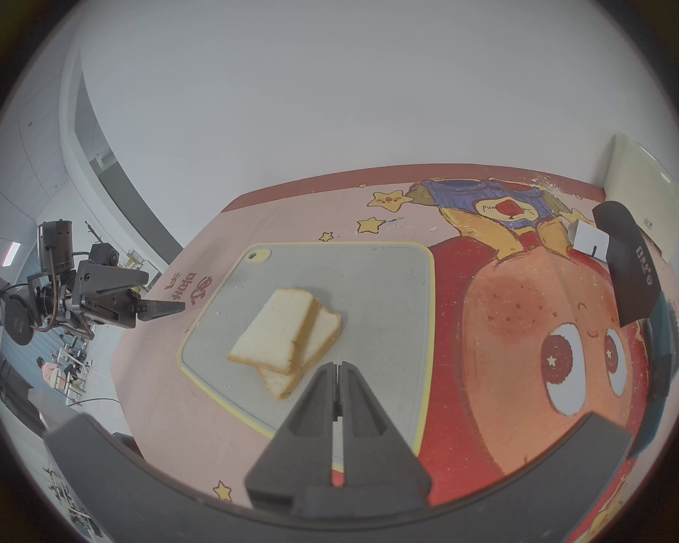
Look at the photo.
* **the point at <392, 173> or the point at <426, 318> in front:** The point at <426, 318>.
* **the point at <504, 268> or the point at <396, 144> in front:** The point at <504, 268>.
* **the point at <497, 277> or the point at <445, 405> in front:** The point at <445, 405>.
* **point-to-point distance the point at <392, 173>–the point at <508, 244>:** 25.3 centimetres.
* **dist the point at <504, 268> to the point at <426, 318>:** 9.8 centimetres.
